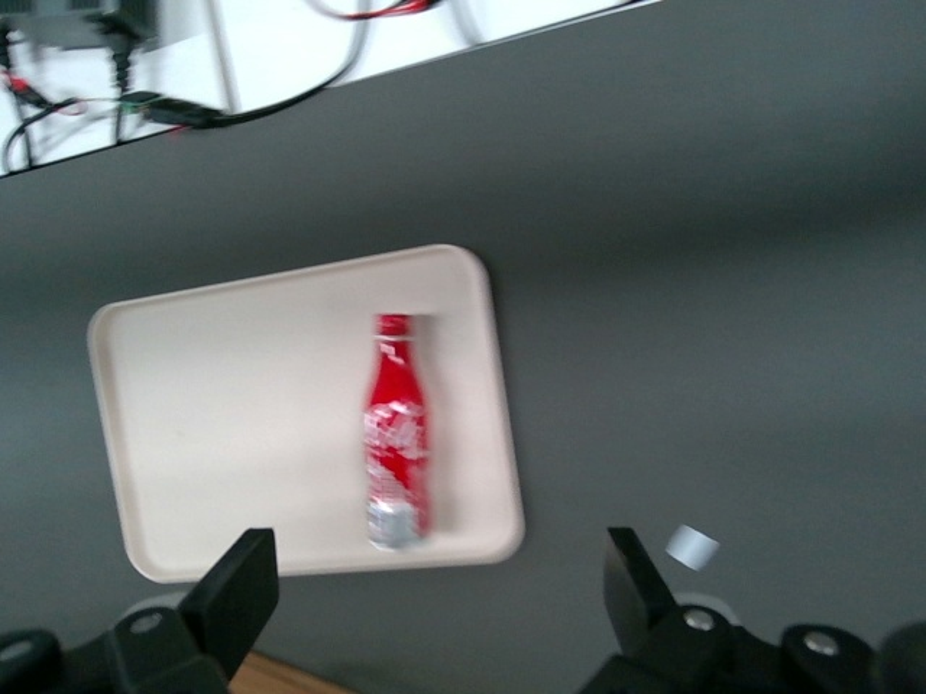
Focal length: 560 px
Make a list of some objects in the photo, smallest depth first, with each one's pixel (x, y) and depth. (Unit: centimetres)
1. red bottle: [395, 418]; 46.0 cm
2. white tray: [230, 408]; 51.4 cm

